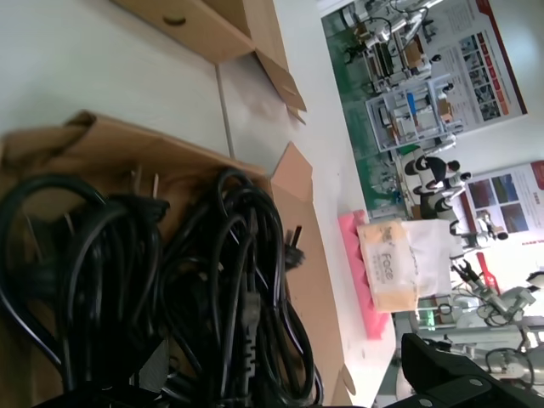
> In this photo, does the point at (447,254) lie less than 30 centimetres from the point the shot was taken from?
No.
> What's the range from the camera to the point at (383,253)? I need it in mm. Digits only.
581
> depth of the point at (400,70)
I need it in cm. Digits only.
520.1
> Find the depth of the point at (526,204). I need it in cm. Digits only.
461.2
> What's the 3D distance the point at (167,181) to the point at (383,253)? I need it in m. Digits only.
0.445
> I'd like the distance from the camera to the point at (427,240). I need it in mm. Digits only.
596
